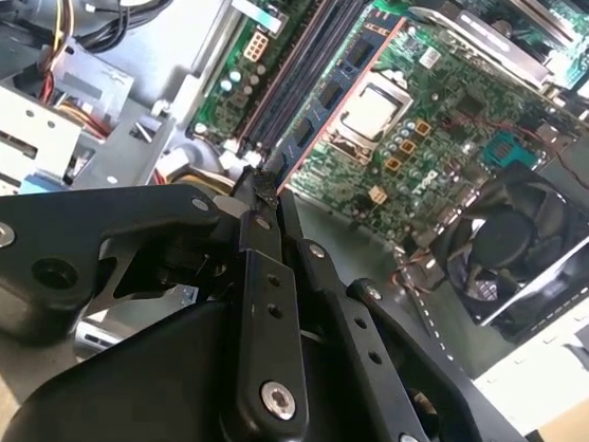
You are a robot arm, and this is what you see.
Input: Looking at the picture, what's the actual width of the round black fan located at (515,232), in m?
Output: 0.090 m.
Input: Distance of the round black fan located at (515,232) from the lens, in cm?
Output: 27.7 cm.
